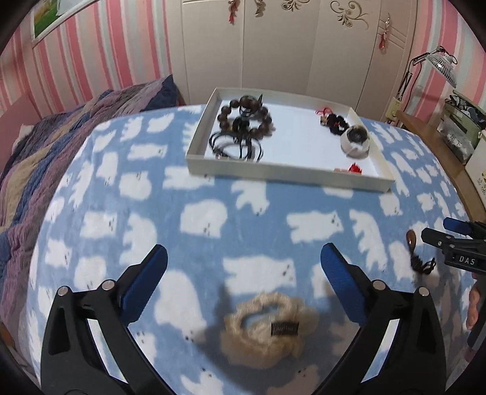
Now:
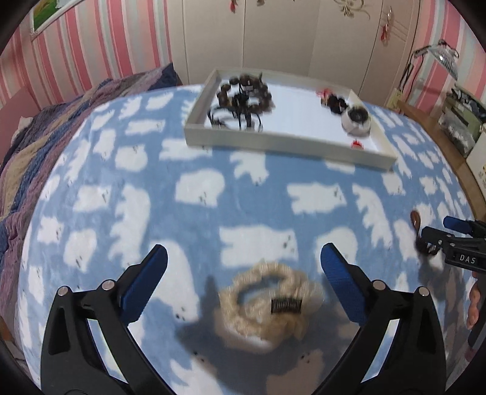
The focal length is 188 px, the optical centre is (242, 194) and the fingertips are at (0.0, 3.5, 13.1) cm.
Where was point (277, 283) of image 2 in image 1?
[277, 309]
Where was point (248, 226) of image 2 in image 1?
[249, 256]
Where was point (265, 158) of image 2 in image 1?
[266, 187]
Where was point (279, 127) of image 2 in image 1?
[279, 156]
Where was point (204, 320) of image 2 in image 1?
[211, 341]
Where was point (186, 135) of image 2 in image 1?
[188, 164]
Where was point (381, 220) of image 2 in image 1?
[377, 243]
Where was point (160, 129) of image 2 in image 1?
[162, 155]
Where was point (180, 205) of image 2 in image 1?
[185, 236]
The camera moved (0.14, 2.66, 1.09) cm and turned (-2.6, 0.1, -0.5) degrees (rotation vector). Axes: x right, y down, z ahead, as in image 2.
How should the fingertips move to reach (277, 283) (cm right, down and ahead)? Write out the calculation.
Same point in image 1: (277, 309)
Lens distortion: too large to triangulate
Depth by eye ≈ 15.8 cm
Right of the camera ≈ 3.3 cm
Down from the camera ≈ 8.2 cm
Offset = (right, down, depth) − fingertips = (3.3, 8.2, 15.8) − (0.0, 3.5, 13.1) = (3.3, 4.7, 2.7) cm
Between the fingers? no
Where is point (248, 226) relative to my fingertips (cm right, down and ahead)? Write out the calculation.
Same point in image 1: (249, 256)
Lens distortion: too large to triangulate
Depth by eye ≈ 19.2 cm
Right of the camera = (x − centre x) × depth ÷ focal length = (248 − 242) × 19.2 ÷ 188 = 0.6 cm
Down from the camera = (y − centre y) × depth ÷ focal length = (226 − 194) × 19.2 ÷ 188 = 3.3 cm
Offset = (right, down, depth) − fingertips = (0.6, 3.3, 19.2) − (0.0, 3.5, 13.1) = (0.6, -0.2, 6.1) cm
Between the fingers? no
